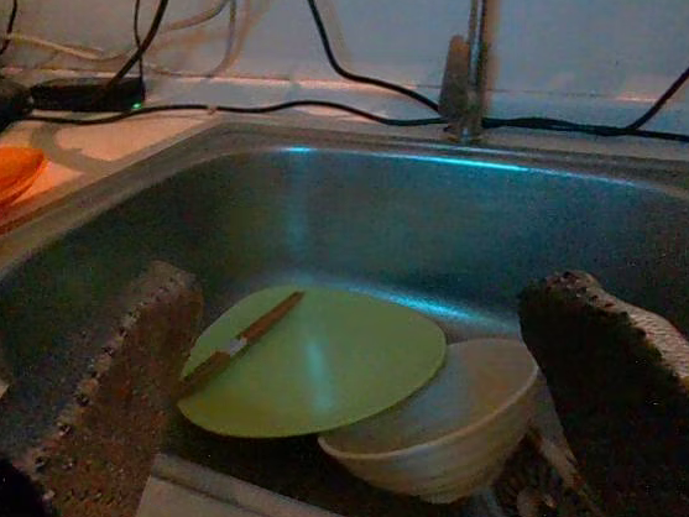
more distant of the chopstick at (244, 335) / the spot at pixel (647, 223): the chopstick at (244, 335)
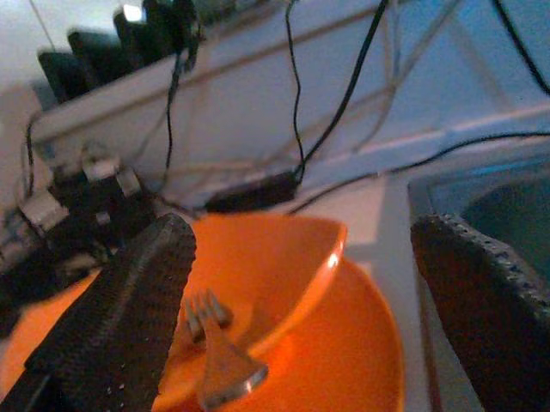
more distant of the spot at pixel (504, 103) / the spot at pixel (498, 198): the spot at pixel (504, 103)
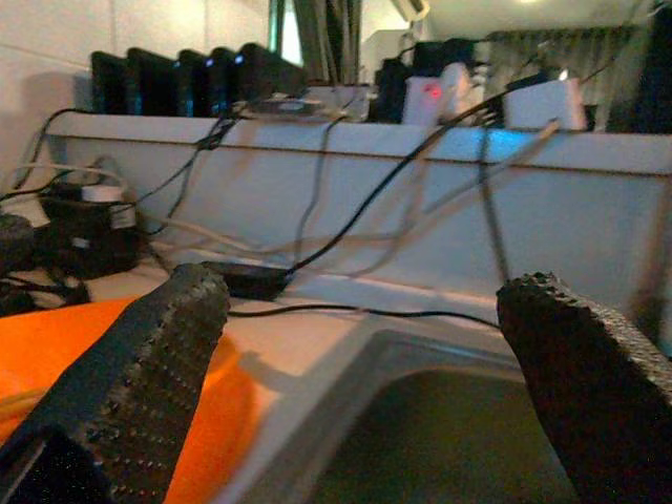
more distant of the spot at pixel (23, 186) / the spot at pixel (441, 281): the spot at pixel (23, 186)
